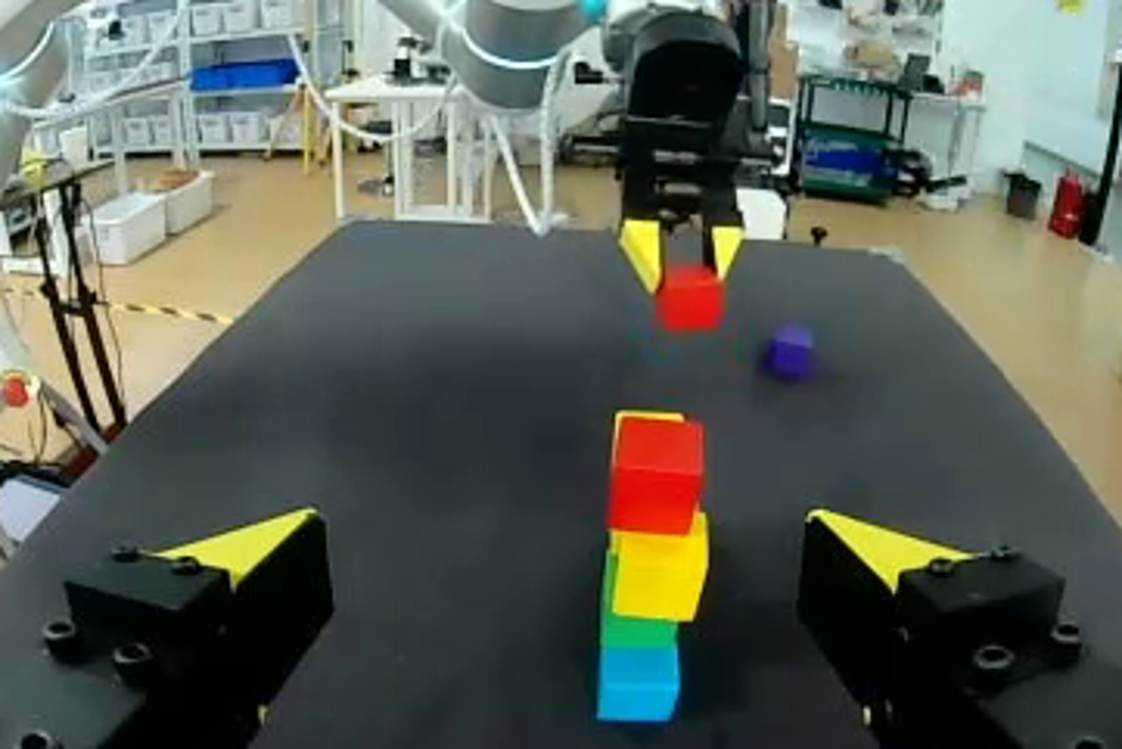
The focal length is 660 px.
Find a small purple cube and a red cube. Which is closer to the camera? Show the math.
Small purple cube: at (794, 346), depth ≈ 48.3 cm
Red cube: at (663, 452), depth ≈ 21.6 cm
Comparison: 21.6 < 48.3
Closer to the camera: red cube
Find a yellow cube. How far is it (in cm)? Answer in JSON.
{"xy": [663, 570], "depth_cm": 20.8}
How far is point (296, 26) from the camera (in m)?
3.934
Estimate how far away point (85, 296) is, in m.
1.194
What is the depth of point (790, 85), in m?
3.784
